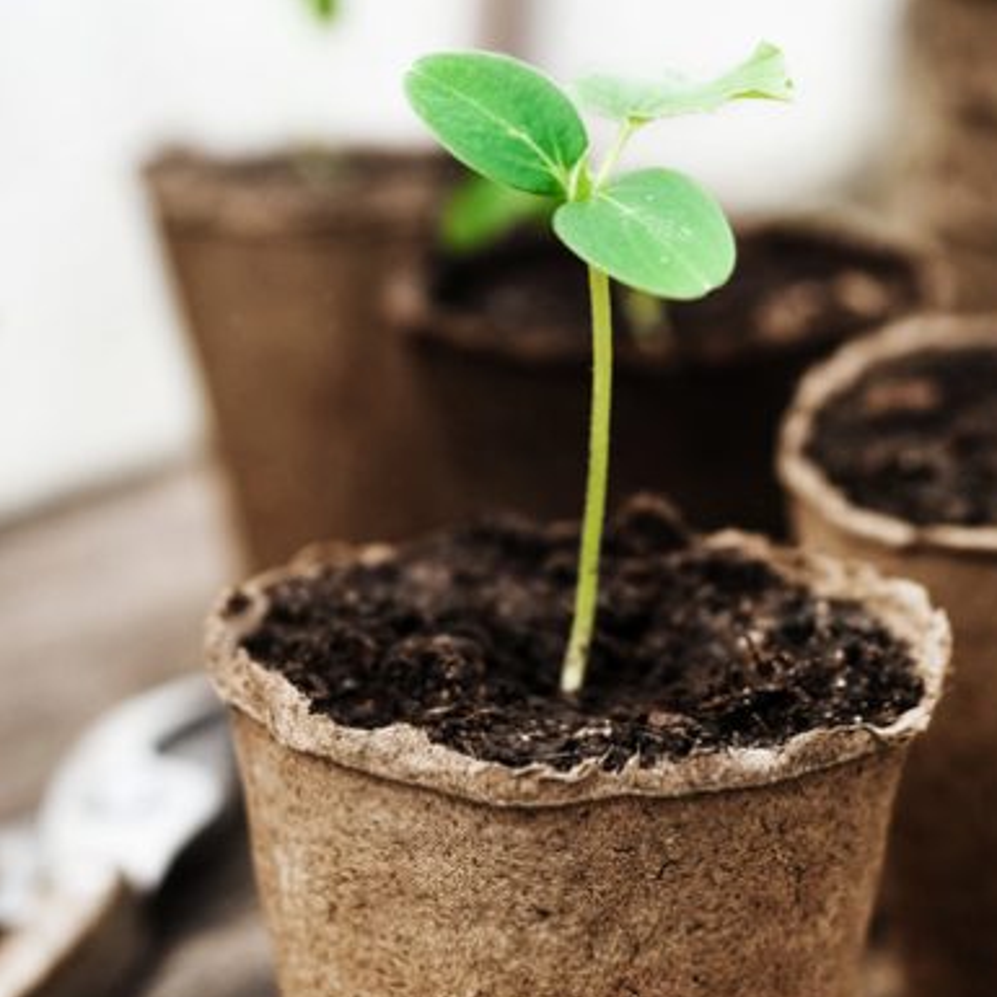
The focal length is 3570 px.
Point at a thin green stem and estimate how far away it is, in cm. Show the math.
Pixel: (594, 485)
Endpoints: (573, 692), (604, 273)
Size in the image = sqrt((604 - 573)**2 + (692 - 273)**2) = 420 px
Physical size ~ 4.8 cm
Depth = focal length * physical size / size in the image = 3570 * 4.8 / 420 = 40.8 cm
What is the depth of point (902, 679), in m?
0.41
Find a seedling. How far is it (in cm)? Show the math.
Pixel: (591, 216)
Endpoints: (581, 86), (581, 687)
Size in the image = 687 - 86 = 601 px
Physical size ~ 6.4 cm
Depth = focal length * physical size / size in the image = 3570 * 6.4 / 601 = 38.0 cm
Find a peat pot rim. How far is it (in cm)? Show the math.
Pixel: (583, 780)
Endpoints: (226, 703), (941, 692)
Size in the image = sqrt((941 - 226)**2 + (703 - 692)**2) = 715 px
Physical size ~ 7.7 cm
Depth = focal length * physical size / size in the image = 3570 * 7.7 / 715 = 38.4 cm
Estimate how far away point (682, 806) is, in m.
0.38
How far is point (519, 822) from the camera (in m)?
0.38
